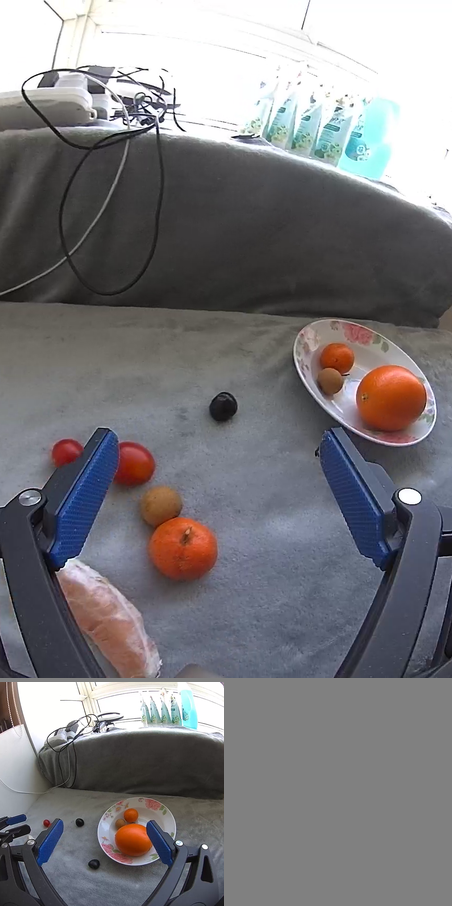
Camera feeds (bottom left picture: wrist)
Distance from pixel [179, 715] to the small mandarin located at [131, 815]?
approximately 61.9 cm
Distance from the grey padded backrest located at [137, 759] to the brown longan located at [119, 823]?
approximately 18.3 cm
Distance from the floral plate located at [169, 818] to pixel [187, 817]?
approximately 7.1 cm
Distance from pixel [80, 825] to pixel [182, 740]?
approximately 37.0 cm
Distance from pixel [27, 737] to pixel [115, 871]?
approximately 62.3 cm
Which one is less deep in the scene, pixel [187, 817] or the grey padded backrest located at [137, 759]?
pixel [187, 817]
